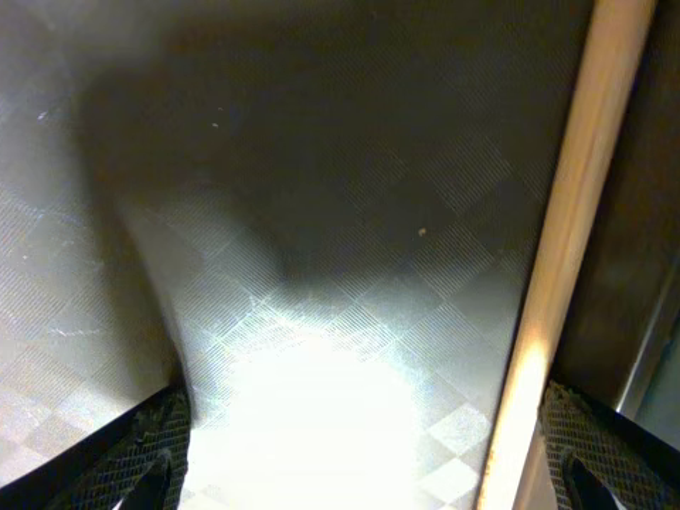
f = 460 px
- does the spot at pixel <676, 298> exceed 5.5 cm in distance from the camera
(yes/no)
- yes
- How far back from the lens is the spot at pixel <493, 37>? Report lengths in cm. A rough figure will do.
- 7 cm
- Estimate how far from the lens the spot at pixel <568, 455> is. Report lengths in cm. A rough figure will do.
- 8 cm
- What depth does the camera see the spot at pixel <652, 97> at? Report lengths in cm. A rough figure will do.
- 7 cm
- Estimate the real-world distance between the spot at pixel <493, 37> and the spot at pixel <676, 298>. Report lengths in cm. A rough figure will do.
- 6 cm
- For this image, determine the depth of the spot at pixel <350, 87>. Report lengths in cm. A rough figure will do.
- 7 cm
